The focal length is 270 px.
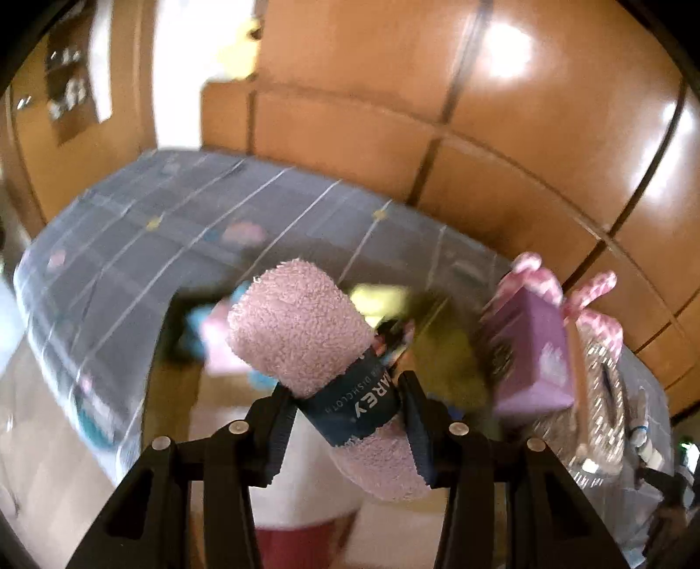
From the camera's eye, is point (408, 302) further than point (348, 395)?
Yes

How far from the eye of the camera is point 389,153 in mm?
427

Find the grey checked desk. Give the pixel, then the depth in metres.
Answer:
(131, 245), 0.299 metres

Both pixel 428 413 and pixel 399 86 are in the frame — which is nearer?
pixel 428 413

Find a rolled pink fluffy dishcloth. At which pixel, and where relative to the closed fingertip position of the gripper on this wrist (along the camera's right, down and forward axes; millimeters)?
(302, 332), offset (-17, -24, -28)

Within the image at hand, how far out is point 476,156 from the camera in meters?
0.365

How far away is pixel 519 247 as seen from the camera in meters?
0.440

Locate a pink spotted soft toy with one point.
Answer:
(608, 330)

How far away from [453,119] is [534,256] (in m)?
0.262

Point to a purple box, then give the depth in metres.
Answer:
(529,350), 0.185 metres

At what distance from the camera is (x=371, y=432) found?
0.341 feet

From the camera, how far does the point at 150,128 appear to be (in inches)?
42.03

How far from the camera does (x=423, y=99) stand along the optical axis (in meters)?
0.330

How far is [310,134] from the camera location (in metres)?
0.450

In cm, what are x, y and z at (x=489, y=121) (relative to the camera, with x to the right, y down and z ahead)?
(22.8, -29.6, 31.0)

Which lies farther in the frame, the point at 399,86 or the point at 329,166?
the point at 329,166

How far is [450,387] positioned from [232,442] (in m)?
0.237

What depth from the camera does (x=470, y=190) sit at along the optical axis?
41.3cm

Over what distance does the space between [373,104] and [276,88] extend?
20.8 centimetres

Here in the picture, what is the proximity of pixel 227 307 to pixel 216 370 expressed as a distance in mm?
56

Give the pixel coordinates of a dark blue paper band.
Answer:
[358,402]

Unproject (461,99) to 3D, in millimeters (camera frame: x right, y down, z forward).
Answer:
(181, -327, 305)
